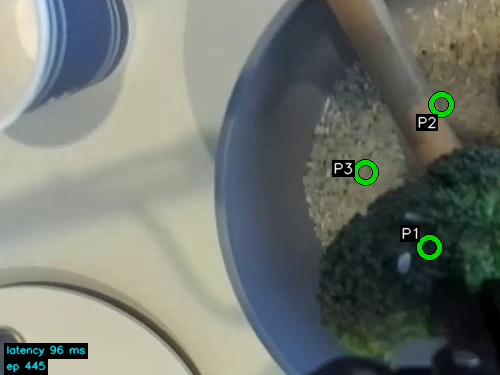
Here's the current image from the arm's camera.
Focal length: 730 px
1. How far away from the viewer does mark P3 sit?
Looks like 34.4 cm.
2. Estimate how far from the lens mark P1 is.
The depth is 16.1 cm.
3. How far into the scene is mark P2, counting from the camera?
Depth: 33.2 cm.
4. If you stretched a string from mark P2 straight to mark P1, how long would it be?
It comes to 18.5 cm.
